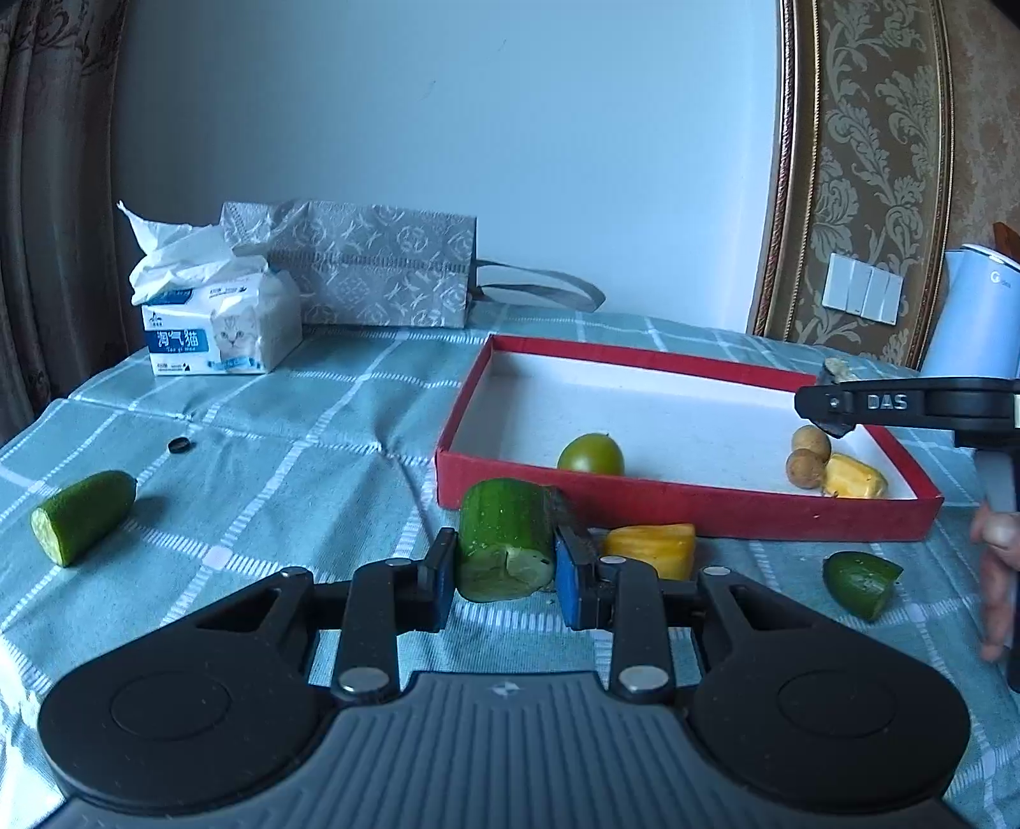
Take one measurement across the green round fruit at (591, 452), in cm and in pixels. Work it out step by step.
Physical size ≈ 3.1 cm
Edge pixels: (563, 450), (622, 455)
Apparent size = √((622 − 563)² + (455 − 450)²) = 59 px
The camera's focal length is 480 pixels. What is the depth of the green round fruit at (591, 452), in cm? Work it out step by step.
Depth = focal length × physical size / apparent size = 480 × 3.1 / 59 = 25.2 cm
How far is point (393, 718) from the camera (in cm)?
5.2
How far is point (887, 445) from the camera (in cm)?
27.4
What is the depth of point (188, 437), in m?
0.272
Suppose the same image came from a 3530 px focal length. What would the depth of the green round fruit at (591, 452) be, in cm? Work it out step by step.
Depth = focal length × physical size / apparent size = 3530 × 3.1 / 59 = 185.5 cm
